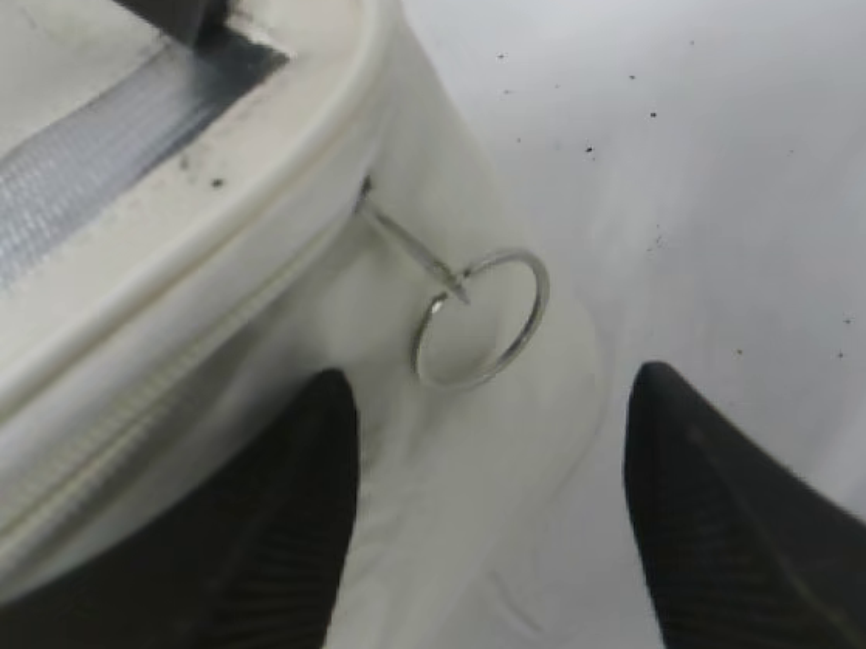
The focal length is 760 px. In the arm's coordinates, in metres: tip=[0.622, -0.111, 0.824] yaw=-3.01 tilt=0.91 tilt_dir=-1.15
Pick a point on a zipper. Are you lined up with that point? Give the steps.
Zipper: pixel (140, 408)
Where the gripper would land if lowered straight down: (594, 494)
Offset right in the picture: about -0.031 m
Offset up in the picture: about -0.003 m
Picture right, in the arm's axes = (cos(yaw), sin(yaw)) = (cos(-3.01), sin(-3.01)) = (-0.991, -0.131)
Picture up, in the arm's axes = (-sin(yaw), cos(yaw)) = (0.131, -0.991)
Move = offset right * picture right + offset up * picture up = -0.031 * (-0.991, -0.131) + (-0.003) * (0.131, -0.991) = (0.030, 0.007) m
Goal = tip + move = (0.622, -0.111) + (0.030, 0.007) = (0.652, -0.104) m
Distance to move = sqrt(0.030^2 + 0.007^2) = 0.031 m
Lined up (within 0.02 m)? 0.031 >= 0.02, so no
